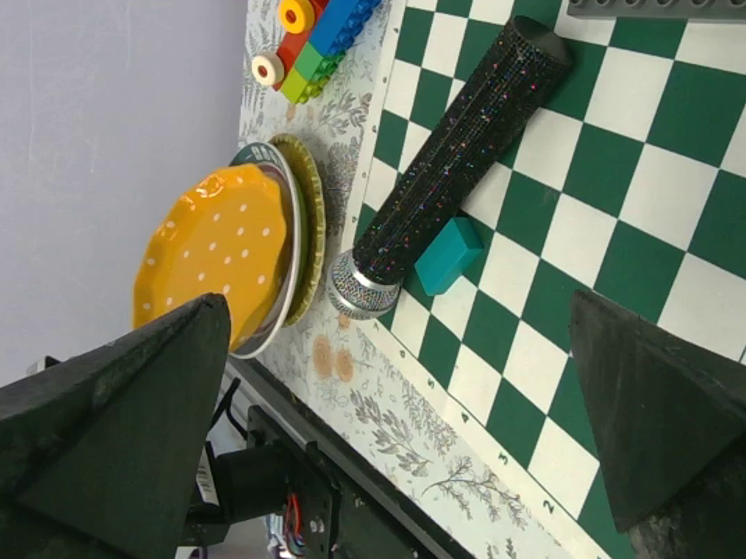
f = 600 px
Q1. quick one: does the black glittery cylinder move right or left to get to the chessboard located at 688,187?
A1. right

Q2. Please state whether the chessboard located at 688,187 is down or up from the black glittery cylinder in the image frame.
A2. down

